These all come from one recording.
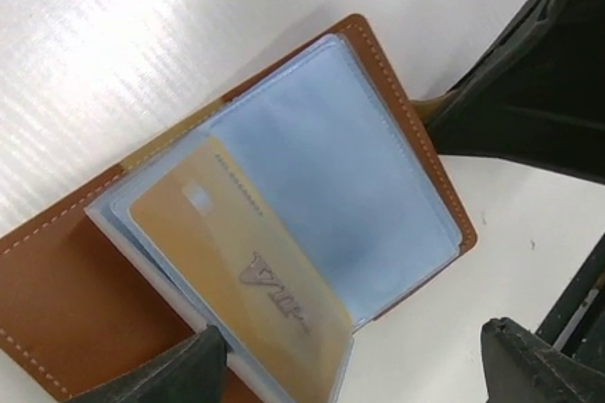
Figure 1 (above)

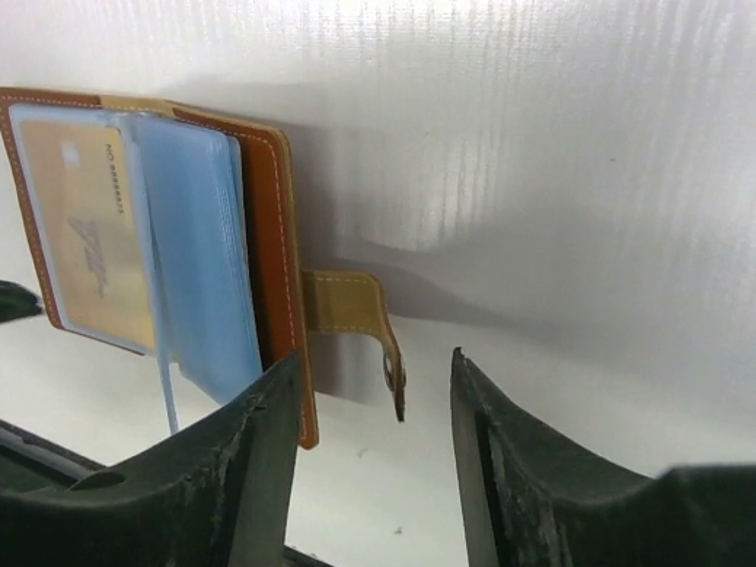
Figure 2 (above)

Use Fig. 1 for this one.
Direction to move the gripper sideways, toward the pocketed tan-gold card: left.
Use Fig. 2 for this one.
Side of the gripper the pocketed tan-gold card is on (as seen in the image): left
